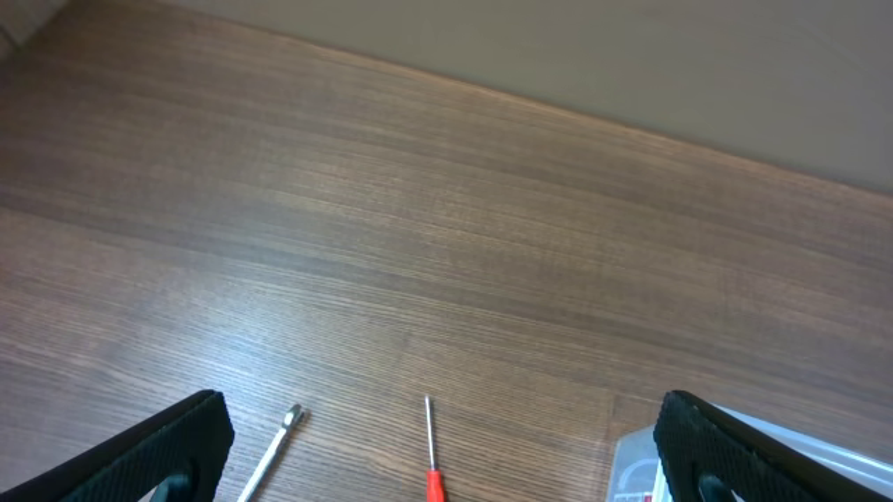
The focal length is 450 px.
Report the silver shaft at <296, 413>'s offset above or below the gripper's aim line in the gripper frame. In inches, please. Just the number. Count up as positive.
-7
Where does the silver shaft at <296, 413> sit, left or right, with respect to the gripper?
left
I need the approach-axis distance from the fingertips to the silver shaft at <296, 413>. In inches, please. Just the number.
7
